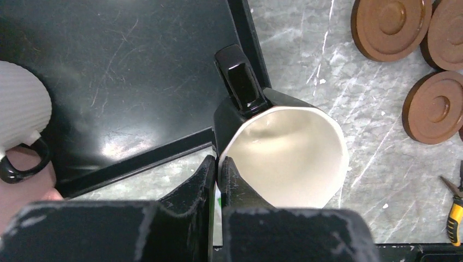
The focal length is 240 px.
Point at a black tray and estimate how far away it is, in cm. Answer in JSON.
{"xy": [118, 54], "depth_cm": 26.1}
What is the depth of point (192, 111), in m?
0.290
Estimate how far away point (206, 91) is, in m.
0.288
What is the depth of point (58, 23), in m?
0.243
